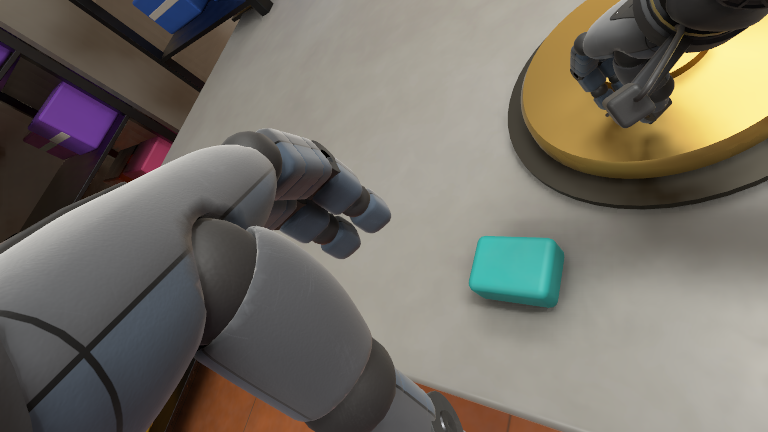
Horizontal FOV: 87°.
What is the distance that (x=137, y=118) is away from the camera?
180.5cm

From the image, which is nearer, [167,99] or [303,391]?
[303,391]

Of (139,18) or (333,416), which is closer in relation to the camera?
(333,416)

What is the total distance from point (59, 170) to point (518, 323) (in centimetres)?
271.6

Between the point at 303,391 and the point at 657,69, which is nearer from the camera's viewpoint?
the point at 303,391

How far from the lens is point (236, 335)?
0.068 metres

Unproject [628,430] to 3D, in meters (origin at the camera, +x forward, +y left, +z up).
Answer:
(0.309, -0.187, -0.164)

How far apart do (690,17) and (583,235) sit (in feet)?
0.748

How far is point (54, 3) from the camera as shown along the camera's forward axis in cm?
237.2

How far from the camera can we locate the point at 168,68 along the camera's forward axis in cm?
190.0

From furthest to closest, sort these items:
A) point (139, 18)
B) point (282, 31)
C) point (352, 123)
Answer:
point (139, 18), point (282, 31), point (352, 123)

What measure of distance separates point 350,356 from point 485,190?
17.11 inches

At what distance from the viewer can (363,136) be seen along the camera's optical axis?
0.700 metres

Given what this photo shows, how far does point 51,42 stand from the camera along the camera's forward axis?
2361 millimetres

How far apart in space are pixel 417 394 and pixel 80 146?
87.59 inches

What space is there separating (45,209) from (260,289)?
8.210 ft

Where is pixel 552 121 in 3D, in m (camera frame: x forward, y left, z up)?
(0.429, -0.179, 0.100)

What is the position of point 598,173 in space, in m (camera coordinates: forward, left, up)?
(0.392, -0.209, 0.041)

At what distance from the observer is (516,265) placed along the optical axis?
380 mm

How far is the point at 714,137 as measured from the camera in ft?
1.076

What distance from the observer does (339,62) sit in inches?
34.71

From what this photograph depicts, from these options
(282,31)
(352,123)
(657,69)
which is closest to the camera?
(657,69)

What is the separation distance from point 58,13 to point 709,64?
10.454ft
